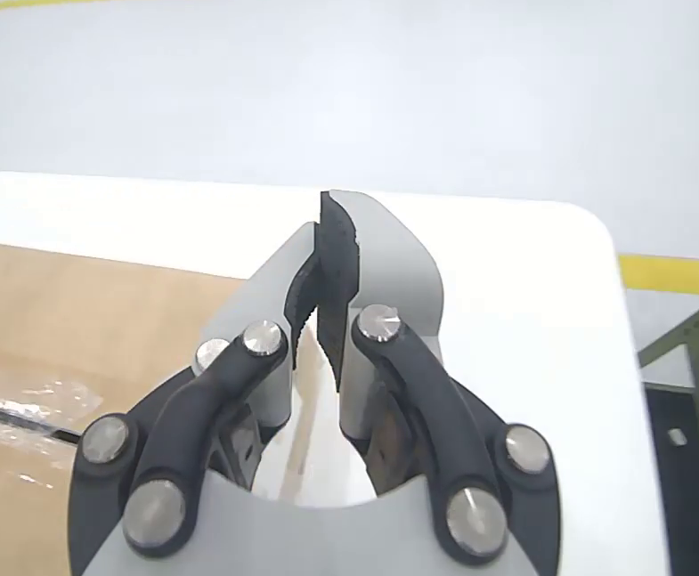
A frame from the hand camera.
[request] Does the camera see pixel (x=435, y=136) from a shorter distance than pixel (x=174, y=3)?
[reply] yes
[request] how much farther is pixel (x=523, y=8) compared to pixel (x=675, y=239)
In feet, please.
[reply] 1.6 ft
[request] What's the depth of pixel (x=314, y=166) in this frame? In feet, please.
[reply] 4.5 ft
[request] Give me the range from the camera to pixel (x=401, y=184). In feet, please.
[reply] 4.3 ft
